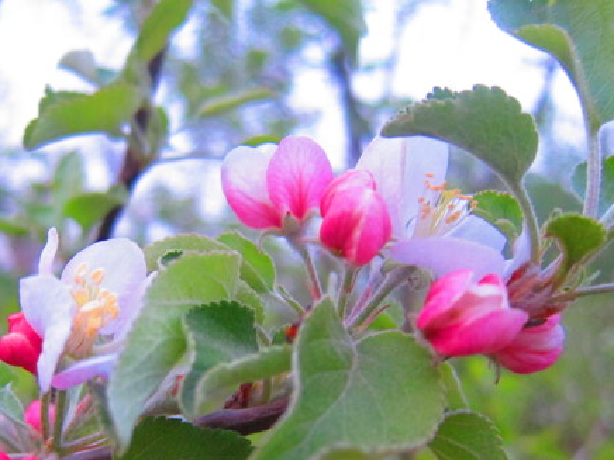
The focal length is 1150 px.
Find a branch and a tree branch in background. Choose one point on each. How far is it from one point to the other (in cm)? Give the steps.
Branch: pixel (209, 421), depth ≈ 20.9 cm
Tree branch in background: pixel (134, 151), depth ≈ 36.2 cm
Offset across the image ≈ 7.4 cm
Depth offset = 36.2 − 20.9 = 15.3 cm
Total distance = √(offset across the image² + depth offset²) = √(7.4² + 15.3²) = 17.0 cm
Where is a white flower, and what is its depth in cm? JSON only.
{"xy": [433, 210], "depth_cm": 23.1}
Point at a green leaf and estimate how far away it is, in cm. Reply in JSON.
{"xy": [335, 415], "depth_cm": 17.2}
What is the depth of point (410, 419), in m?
0.176
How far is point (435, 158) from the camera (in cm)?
22.2
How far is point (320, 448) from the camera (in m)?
0.167
